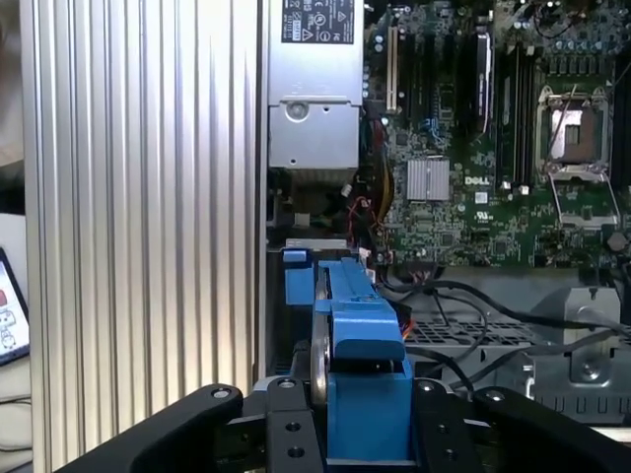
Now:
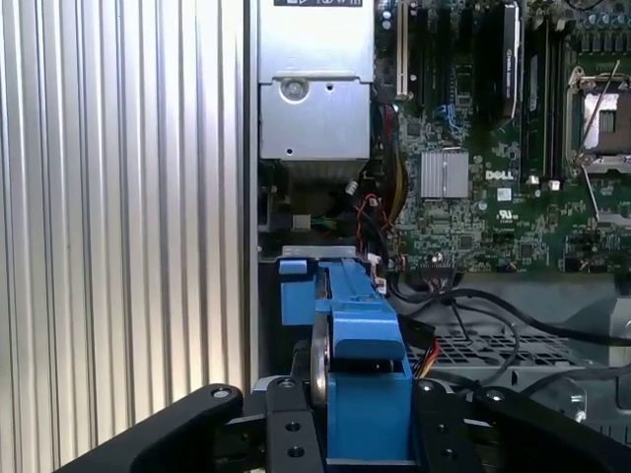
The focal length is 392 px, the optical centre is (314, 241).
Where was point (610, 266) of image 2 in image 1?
[574, 262]
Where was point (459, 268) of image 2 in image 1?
[441, 262]
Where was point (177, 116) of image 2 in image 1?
[193, 125]
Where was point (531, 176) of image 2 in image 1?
[504, 182]
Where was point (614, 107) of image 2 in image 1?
[578, 122]
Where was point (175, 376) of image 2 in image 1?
[187, 356]
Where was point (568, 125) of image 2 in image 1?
[538, 137]
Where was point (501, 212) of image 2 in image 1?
[478, 213]
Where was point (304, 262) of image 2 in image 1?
[304, 252]
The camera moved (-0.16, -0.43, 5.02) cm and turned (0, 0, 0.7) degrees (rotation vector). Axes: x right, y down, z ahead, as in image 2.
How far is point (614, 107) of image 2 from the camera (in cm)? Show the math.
In image 1: (578, 122)
Lens distortion: small
Corrected for the turn = (578, 122) rotated by (0, 0, -0.7) degrees = (577, 119)
Disparity in x = 577 - 614 = -37 px
Pixels from centre = 577 - 314 = 263 px
Depth = (focal length × move right - pixels from centre × move ahead) / disparity = (392 × (-0.16) - 263 × 5.02) / (-37) = (-62.72 - 1320.26) / (-37) = -1382.98 / (-37) = 37.4 cm
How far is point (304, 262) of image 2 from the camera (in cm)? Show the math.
In image 1: (304, 252)
Lens distortion: small
Corrected for the turn = (304, 252) rotated by (0, 0, -0.7) degrees = (304, 252)
Disparity in y = 252 - 262 = -10 px
Pixels from centre = 252 - 241 = 11 px
Depth = (focal length × move down - pixels from centre × move ahead) / disparity = (392 × (-0.43) - 11 × 5.02) / (-10) = (-168.56 - 55.22) / (-10) = -223.78 / (-10) = 22.4 cm
